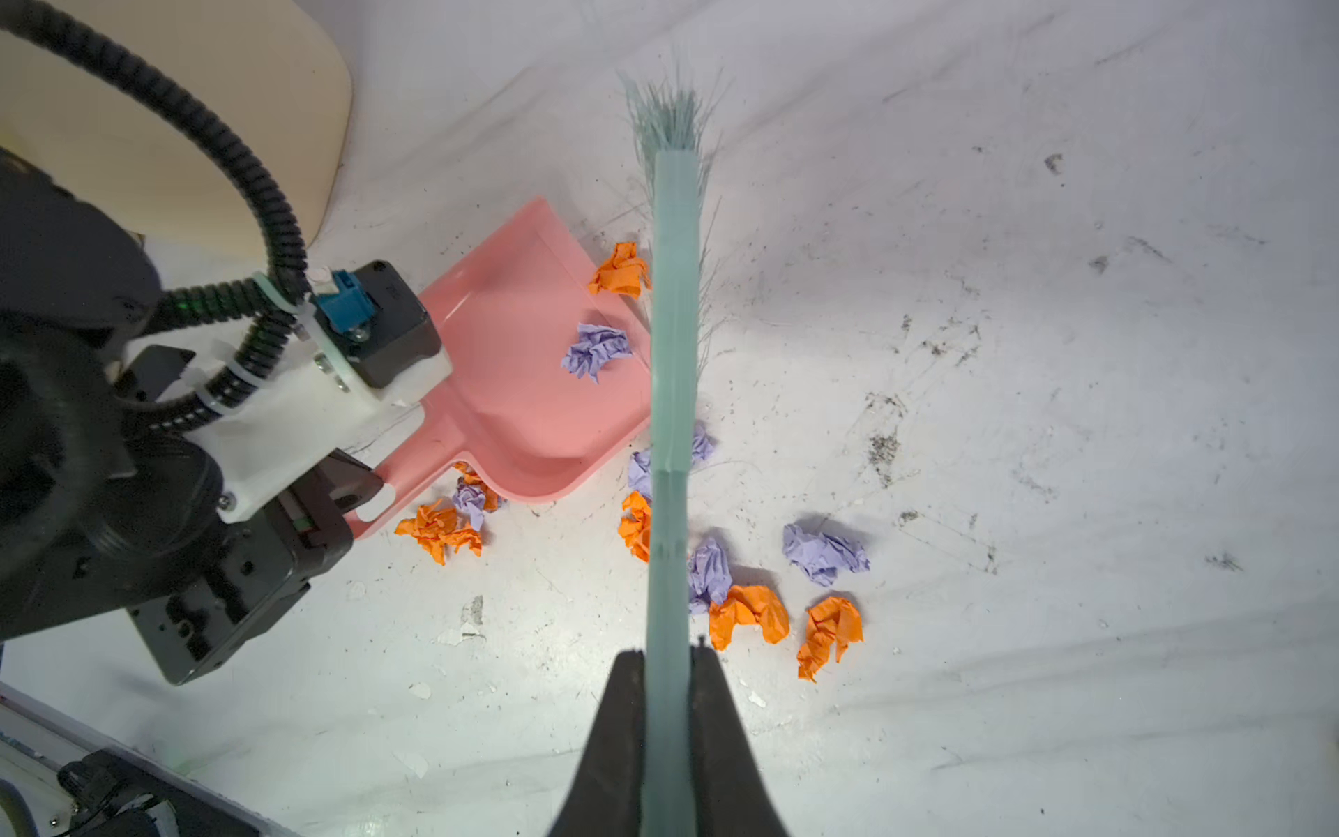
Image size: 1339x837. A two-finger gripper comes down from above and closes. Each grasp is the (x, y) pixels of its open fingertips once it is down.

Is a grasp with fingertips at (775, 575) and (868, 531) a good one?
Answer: No

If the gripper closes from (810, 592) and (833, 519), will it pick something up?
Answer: Yes

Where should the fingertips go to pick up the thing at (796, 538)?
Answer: [[813, 600], [834, 514]]

